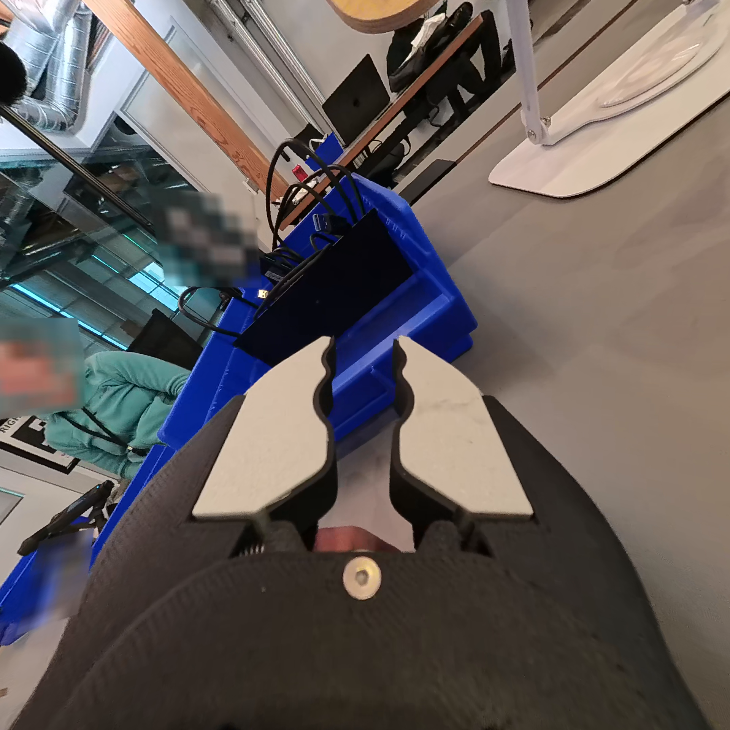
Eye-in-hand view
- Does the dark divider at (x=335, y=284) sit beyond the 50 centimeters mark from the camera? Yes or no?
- no
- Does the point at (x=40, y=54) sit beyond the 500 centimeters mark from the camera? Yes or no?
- no
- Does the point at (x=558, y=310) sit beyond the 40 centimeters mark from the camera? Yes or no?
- no
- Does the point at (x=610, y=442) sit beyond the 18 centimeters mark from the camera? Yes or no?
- no
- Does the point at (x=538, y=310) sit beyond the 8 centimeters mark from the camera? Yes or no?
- yes
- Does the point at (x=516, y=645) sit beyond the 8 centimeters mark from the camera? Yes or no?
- no
